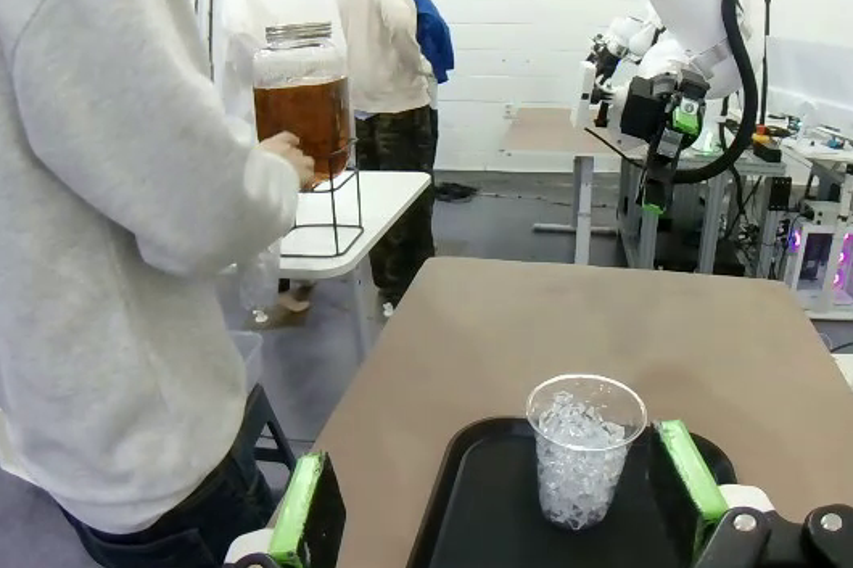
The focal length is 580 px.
the iced cup @ (583,451) len = 0.119 m.
